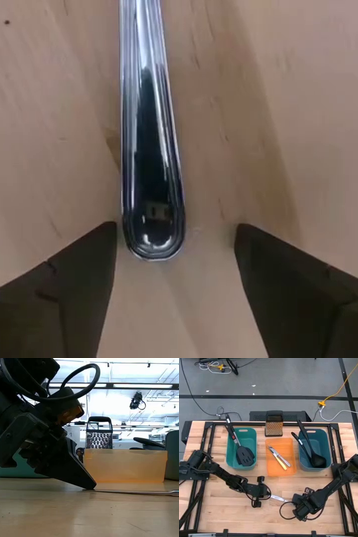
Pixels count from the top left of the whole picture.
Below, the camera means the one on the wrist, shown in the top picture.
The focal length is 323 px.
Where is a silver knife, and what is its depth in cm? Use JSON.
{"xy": [146, 129], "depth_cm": 10.1}
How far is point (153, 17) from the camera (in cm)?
9.4
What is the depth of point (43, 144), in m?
0.106
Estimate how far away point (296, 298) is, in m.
0.071
